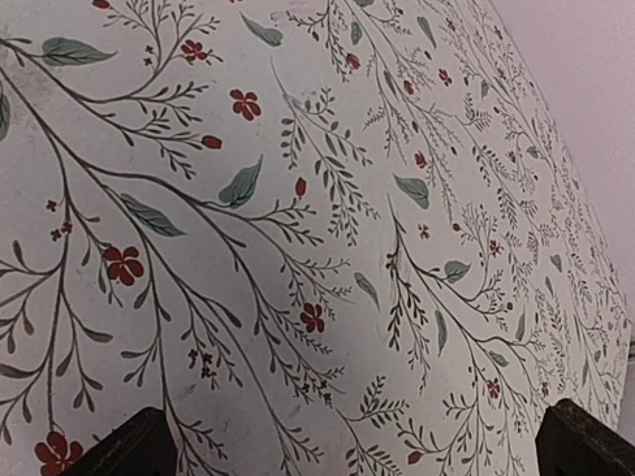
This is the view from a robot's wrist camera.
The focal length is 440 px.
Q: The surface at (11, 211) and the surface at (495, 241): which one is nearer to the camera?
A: The surface at (11, 211).
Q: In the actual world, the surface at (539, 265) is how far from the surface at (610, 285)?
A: 26.1 centimetres.
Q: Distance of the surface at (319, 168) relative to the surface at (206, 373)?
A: 11.5 centimetres.
